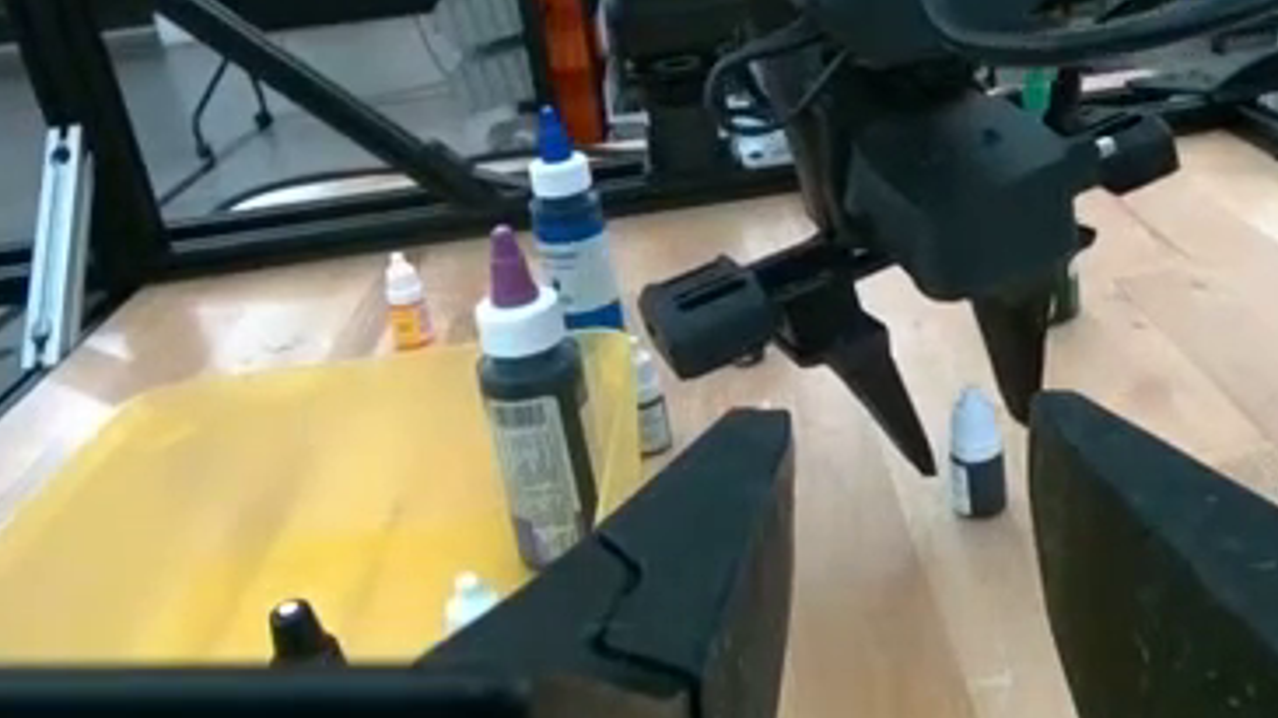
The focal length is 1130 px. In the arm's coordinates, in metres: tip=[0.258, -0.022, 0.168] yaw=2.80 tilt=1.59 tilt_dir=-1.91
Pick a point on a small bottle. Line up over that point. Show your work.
Small bottle: at (530, 355)
Going straight down, the gripper lands: below the picture
Offset right in the picture ≈ -0.109 m
Offset up in the picture ≈ 0.222 m
Picture right, in the arm's axes = (cos(yaw), sin(yaw)) = (cos(2.80), sin(2.80)) = (-0.942, 0.335)
Picture up, in the arm's axes = (-sin(yaw), cos(yaw)) = (-0.335, -0.942)
Move = offset right * picture right + offset up * picture up = -0.109 * (-0.942, 0.335) + 0.222 * (-0.335, -0.942) = (0.028, -0.246) m
Target = tip + move = (0.258, -0.022) + (0.028, -0.246) = (0.286, -0.268) m
Distance to move = sqrt(0.028^2 + (-0.246)^2) = 0.248 m
Lined up before the move (within 0.02 m)? 0.248 >= 0.02, so no
